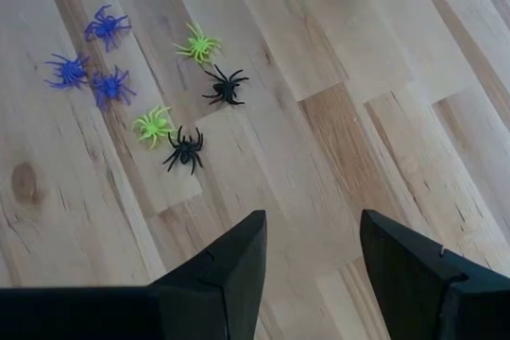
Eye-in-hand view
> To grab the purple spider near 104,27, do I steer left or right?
left
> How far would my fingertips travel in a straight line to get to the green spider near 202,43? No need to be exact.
18 cm
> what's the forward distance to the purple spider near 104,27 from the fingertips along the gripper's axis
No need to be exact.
16 cm
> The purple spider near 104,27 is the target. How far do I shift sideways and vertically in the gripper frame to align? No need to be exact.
left: 15 cm, up: 8 cm
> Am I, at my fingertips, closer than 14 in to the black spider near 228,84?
yes
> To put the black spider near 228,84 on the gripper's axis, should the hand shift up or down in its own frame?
up
